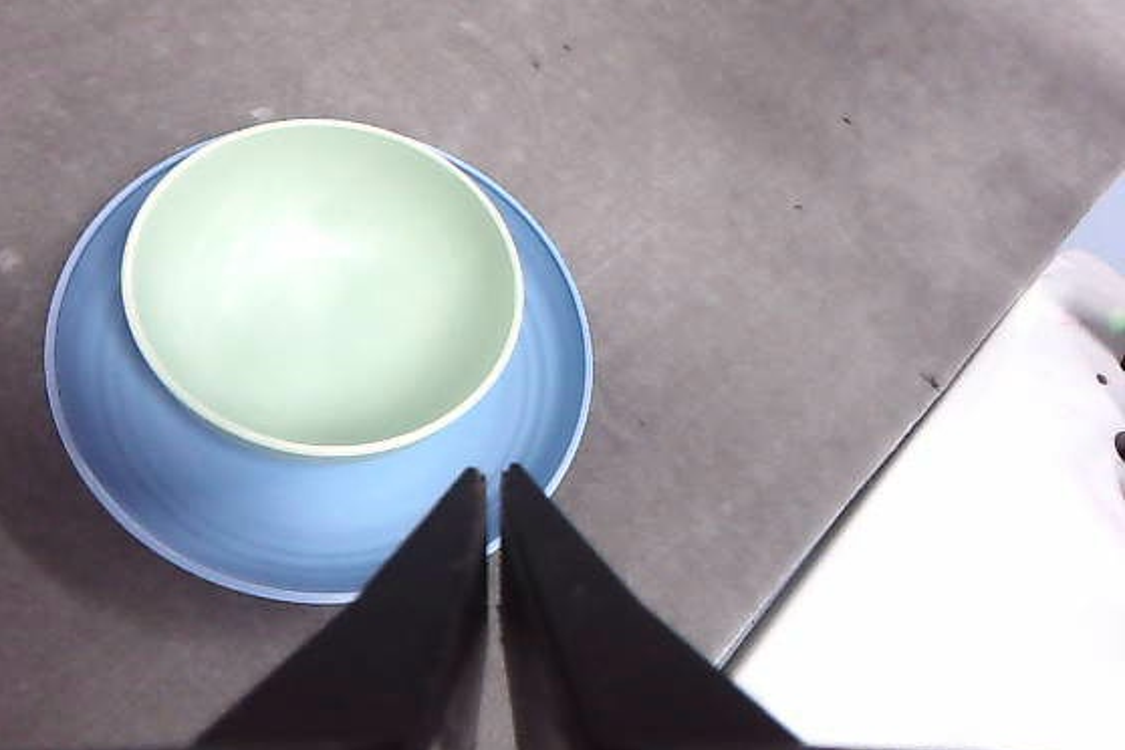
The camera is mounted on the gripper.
Which of the image's two halves, left or right, should you print if you want the pale mint-green ridged ceramic bowl seen at column 325, row 289 in the print? Answer in JSON.

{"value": "left"}

Is more or less of the blue plate seen at column 259, row 521 found on the photo's left half than on its right half? Answer in JSON.

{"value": "more"}

